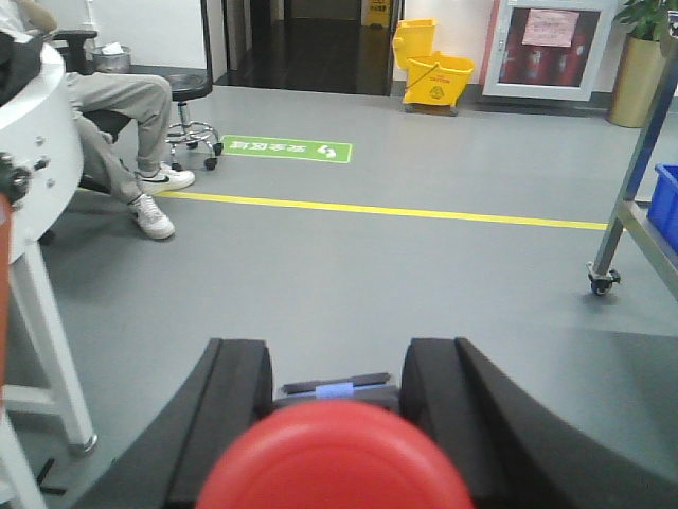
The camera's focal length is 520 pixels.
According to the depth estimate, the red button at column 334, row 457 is 0.07 m from the camera.
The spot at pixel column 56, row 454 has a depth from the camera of 1.28 m.
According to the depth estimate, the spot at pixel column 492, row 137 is 3.15 m from the camera.
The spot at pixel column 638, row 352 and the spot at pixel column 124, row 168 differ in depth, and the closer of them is the spot at pixel column 638, row 352.
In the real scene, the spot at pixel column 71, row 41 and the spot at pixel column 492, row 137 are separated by 2.25 m, point to point.
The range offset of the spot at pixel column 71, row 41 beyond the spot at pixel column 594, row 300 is 0.29 m.
